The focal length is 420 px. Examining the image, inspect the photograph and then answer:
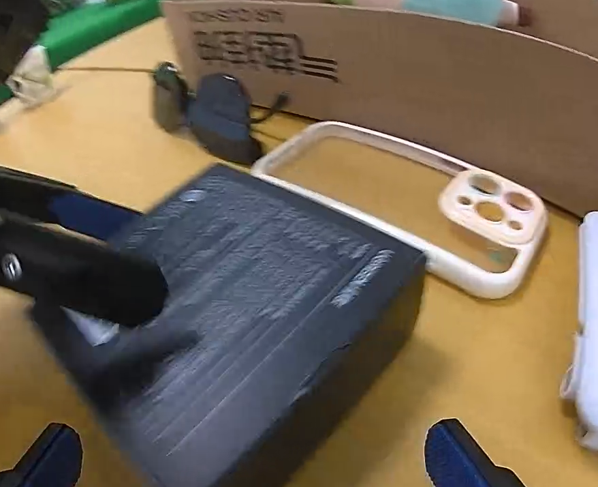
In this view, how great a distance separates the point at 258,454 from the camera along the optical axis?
0.300ft

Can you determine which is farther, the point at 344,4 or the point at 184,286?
the point at 344,4

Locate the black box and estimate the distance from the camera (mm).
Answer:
[251,333], 114 mm

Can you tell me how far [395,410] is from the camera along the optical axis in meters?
0.132

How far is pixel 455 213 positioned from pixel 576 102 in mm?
86

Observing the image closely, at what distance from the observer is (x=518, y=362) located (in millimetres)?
138

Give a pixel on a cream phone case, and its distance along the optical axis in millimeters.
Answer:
[415, 211], 204 millimeters

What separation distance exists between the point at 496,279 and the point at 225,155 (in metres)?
0.181

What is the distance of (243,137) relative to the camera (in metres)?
0.255

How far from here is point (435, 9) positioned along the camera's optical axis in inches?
14.01

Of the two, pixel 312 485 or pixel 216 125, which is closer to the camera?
pixel 312 485

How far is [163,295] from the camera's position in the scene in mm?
111

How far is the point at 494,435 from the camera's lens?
0.120 metres

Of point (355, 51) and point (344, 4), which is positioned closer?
point (355, 51)

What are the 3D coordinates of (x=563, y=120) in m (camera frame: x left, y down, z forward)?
(-0.131, -0.065, 0.171)

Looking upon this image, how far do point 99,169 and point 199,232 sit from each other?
18.8cm

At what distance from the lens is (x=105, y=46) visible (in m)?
0.634

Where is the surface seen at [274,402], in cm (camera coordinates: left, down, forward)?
(0.6, 3.9, 9.8)

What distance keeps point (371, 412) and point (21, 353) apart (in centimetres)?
16.6
